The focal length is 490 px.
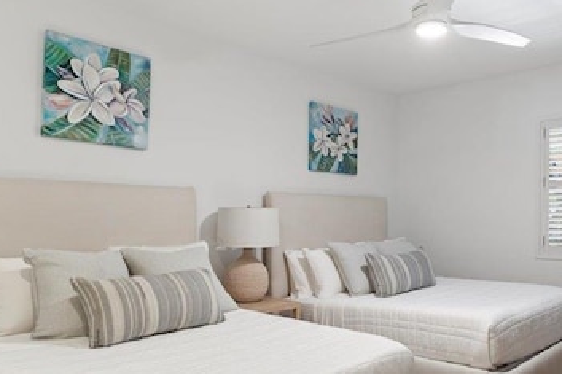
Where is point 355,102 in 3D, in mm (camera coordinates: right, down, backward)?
(771, -840, -4912)

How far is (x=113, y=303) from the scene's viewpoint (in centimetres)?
228

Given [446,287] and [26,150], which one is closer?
[26,150]

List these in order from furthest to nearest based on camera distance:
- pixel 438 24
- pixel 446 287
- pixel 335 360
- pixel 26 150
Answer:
pixel 446 287
pixel 26 150
pixel 438 24
pixel 335 360

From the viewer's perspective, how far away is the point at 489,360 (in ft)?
8.19

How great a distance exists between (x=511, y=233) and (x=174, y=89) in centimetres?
311

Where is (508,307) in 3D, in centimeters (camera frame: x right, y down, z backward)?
(138, 73, -275)

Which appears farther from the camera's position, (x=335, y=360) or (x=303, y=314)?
(x=303, y=314)

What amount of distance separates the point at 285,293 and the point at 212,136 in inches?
53.1

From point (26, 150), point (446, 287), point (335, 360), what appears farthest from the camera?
point (446, 287)

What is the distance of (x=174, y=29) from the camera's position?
368 centimetres

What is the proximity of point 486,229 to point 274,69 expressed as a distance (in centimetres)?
244

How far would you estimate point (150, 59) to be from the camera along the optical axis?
3530 mm

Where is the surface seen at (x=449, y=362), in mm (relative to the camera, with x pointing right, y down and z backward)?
(994, 1033, -2706)

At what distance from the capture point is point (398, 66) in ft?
14.2

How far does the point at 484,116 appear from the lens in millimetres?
4516

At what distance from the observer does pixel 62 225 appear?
3000mm

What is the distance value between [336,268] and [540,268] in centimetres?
187

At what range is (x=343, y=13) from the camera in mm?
3271

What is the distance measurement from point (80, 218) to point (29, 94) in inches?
29.7

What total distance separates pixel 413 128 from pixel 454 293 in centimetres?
228

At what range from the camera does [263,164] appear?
13.6 ft

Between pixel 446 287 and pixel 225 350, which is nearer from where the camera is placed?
pixel 225 350
